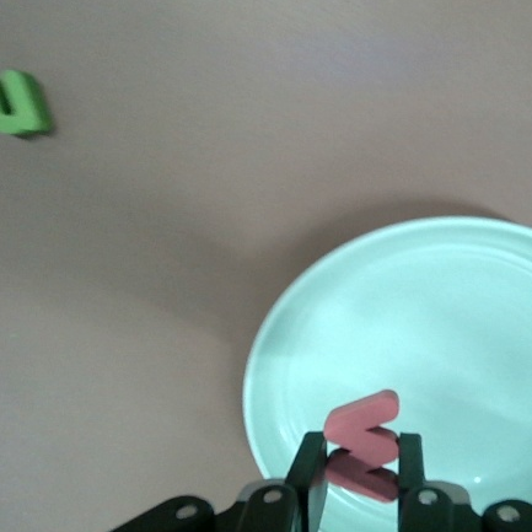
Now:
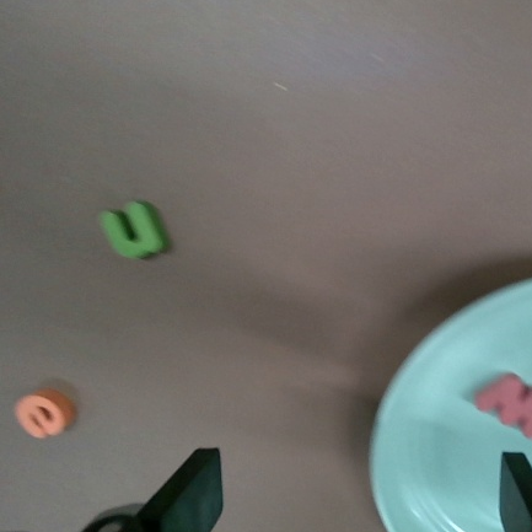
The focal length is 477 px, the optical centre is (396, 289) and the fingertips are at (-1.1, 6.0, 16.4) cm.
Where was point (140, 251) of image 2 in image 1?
[17, 129]
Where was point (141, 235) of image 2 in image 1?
[19, 110]
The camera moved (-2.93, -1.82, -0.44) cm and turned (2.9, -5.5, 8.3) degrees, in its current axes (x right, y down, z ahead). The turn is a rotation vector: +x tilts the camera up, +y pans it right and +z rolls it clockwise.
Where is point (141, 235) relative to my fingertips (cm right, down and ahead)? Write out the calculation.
In image 1: (19, 110)
Lens distortion: small
Without the rotation = (19, 110) rotated by (-2.9, 5.5, -8.3) degrees = (75, 196)
Parallax in x = 75 - 141 = -66 px
Pixels from centre = 75 - 396 = -321 px
Depth = (focal length * move right - pixels from centre * move ahead) / parallax = (477 * (-2.93) - (-321) * (-0.44)) / (-66) = (-1397.61 - 141.24) / (-66) = -1538.85 / (-66) = 23.3 cm
Right of the camera = (x - centre x) * depth / focal length = (141 - 396) * 23.3 / 477 = -12.5 cm
Down from the camera = (y - centre y) * depth / focal length = (235 - 289) * 23.3 / 477 = -2.6 cm
From the fingertips = (right, down, depth) - fingertips = (-12.5, -2.6, 23.3) - (-1.1, 6.0, 16.4) = (-11.4, -8.6, 6.9) cm
Would closing now pinch that exact spot? no
